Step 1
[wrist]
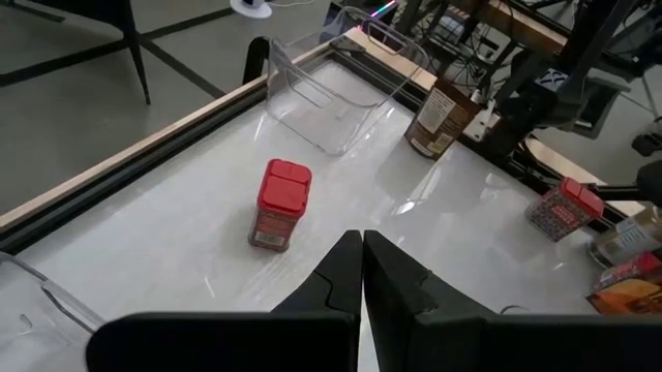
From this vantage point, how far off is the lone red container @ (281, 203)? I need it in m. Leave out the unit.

0.320

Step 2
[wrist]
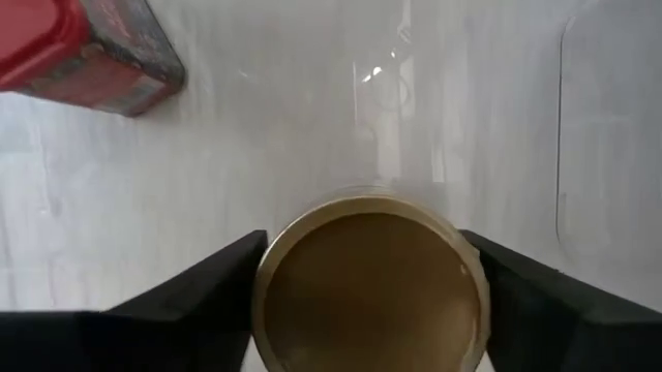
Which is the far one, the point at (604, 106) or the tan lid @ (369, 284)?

point at (604, 106)

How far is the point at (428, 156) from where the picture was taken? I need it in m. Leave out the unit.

0.187

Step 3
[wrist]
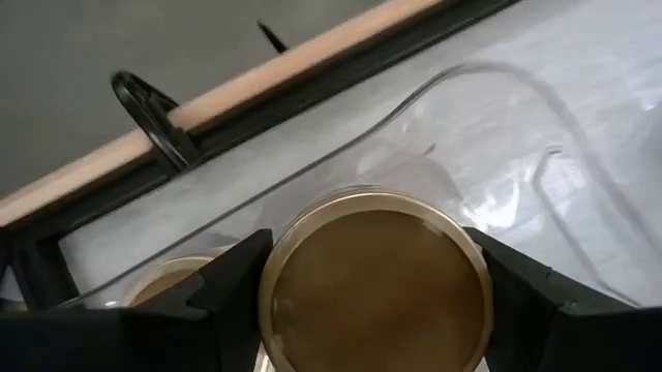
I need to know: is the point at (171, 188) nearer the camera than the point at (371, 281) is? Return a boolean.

False

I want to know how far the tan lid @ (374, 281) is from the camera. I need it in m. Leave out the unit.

0.087

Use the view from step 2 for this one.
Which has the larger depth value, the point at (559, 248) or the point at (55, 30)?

point at (559, 248)

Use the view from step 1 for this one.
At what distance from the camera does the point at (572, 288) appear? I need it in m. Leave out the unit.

0.484

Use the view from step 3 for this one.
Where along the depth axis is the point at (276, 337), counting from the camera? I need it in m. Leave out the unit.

0.084

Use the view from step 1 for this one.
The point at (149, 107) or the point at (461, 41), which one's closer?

point at (149, 107)

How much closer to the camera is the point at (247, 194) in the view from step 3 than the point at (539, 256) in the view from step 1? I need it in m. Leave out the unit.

0.272

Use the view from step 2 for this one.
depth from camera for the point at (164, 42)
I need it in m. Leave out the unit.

0.181

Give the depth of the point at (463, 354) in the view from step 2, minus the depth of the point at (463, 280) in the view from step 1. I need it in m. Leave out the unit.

-0.352

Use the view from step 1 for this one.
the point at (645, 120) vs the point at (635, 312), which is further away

point at (645, 120)

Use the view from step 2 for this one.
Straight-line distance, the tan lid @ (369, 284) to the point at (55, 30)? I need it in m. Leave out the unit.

0.129

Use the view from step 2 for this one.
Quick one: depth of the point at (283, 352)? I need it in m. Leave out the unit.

0.084

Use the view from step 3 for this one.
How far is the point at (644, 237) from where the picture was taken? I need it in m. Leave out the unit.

0.219

